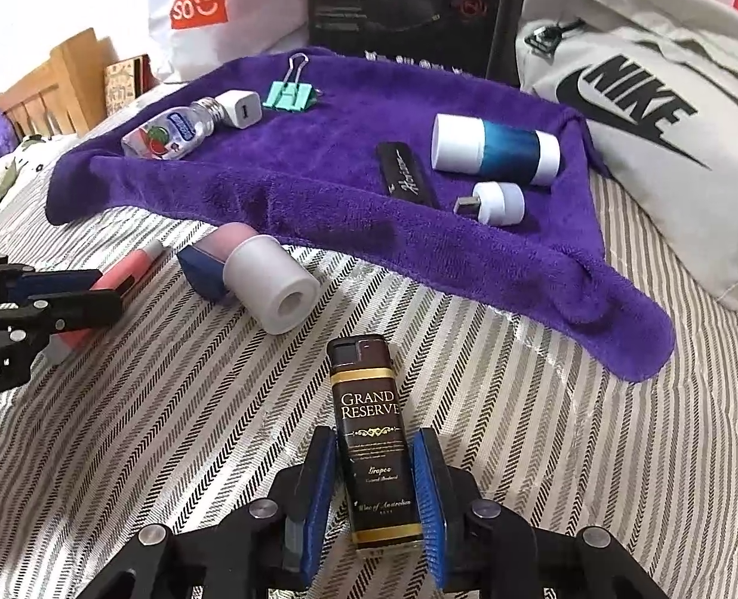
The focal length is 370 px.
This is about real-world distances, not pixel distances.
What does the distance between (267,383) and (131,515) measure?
7.7 cm

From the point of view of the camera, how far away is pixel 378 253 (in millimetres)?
162

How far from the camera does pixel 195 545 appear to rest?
6.0cm

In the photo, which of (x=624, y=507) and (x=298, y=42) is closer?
(x=624, y=507)

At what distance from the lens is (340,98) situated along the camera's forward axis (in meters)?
0.291

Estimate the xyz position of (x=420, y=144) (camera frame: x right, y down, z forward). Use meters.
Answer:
(0.035, -0.108, 0.237)

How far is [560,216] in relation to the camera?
0.540 ft

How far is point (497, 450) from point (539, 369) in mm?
41

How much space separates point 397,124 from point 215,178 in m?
0.152

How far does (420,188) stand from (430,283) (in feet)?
0.184

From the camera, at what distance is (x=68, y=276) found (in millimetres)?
143

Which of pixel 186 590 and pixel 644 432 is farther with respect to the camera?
pixel 644 432

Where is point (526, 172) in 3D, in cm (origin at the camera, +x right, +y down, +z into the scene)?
(9.2, -7.8, 19.6)

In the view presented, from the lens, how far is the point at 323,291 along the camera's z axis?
16.2cm

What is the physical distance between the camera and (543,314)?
14.6cm

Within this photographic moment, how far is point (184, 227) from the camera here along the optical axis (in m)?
0.193
